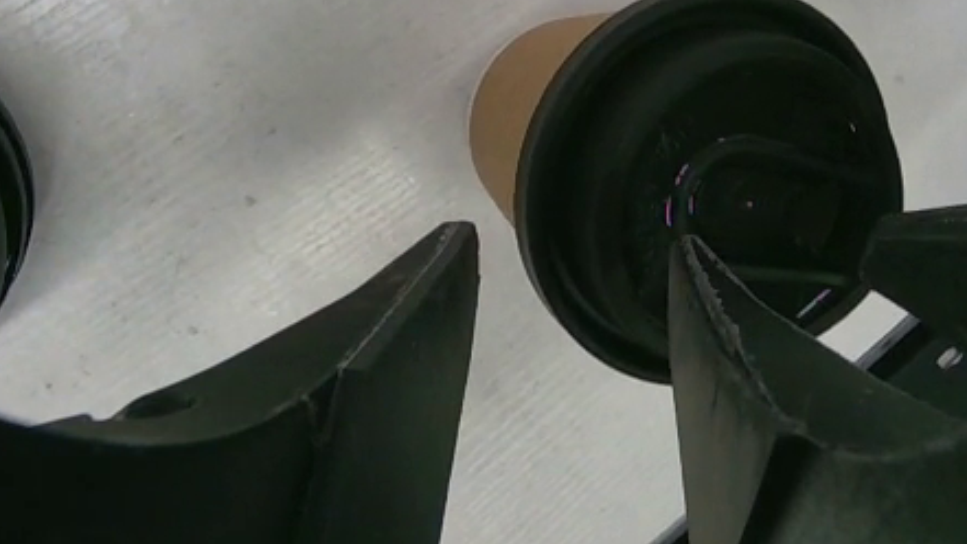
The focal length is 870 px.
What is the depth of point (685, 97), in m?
0.166
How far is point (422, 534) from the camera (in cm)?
11.1
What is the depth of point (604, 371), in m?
0.300
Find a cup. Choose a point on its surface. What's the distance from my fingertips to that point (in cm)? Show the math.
Where the fingertips would meet: pixel (569, 249), depth ≈ 14.9 cm
Cup: pixel (713, 112), depth ≈ 16.9 cm
Ahead = object depth - fingertip depth = 16.9 - 14.9 = 2.0 cm
Right of the fingertips ≈ 2.8 cm
Down from the fingertips ≈ -2.4 cm
Distance = sqrt(ahead^2 + right^2 + down^2) = sqrt(2.0^2 + 2.8^2 + (-2.4)^2) = 4.2 cm
